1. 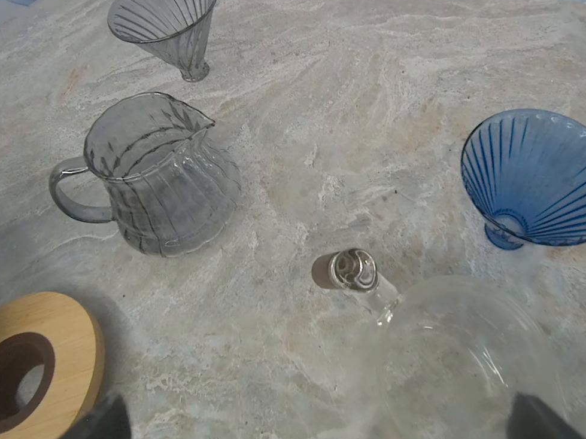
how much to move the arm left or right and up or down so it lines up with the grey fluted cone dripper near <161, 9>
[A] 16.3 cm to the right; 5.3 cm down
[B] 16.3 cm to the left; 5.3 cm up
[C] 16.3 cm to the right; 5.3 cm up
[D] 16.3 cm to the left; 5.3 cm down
B
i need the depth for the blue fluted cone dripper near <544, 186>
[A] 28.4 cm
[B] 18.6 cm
A
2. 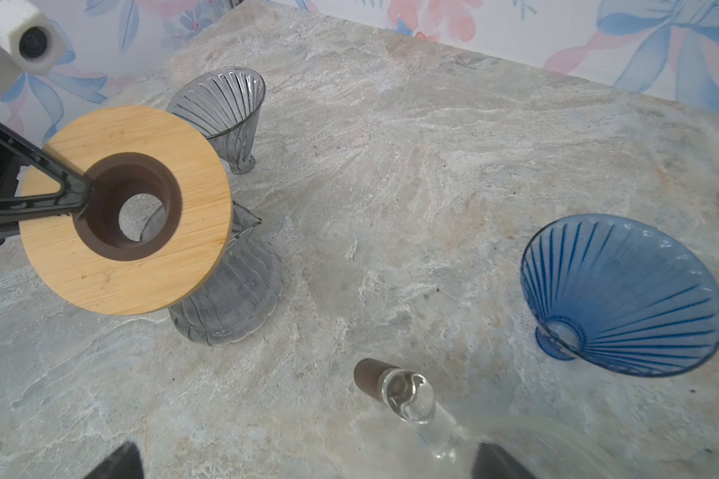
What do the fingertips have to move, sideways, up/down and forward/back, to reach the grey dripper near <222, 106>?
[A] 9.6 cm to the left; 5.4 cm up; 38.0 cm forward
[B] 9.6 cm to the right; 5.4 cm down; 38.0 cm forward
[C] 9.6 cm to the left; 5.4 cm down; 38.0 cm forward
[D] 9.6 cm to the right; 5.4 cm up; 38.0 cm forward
A
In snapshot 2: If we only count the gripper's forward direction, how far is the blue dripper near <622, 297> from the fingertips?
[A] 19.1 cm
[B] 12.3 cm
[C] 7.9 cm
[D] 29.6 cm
B
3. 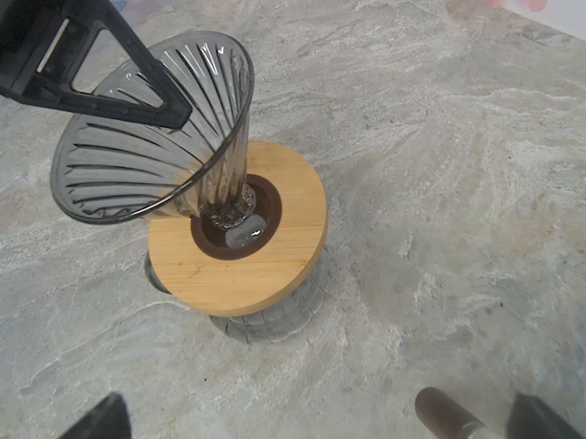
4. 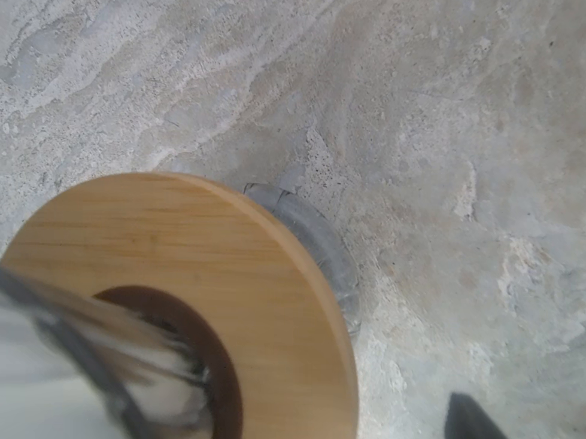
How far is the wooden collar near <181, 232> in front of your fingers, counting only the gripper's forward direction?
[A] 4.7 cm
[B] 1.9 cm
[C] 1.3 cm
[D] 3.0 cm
D
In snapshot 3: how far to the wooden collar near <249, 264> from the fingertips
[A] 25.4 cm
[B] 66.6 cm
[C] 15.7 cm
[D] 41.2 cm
C
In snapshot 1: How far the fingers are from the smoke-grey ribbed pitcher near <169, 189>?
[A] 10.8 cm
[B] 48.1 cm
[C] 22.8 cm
C
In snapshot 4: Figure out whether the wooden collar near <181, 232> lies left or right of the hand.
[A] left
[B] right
A
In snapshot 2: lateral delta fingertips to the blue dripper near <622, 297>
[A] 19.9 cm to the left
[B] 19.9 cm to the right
B
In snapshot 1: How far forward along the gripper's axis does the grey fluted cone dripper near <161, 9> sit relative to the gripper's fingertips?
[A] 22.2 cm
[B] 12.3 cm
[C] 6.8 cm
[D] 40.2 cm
D
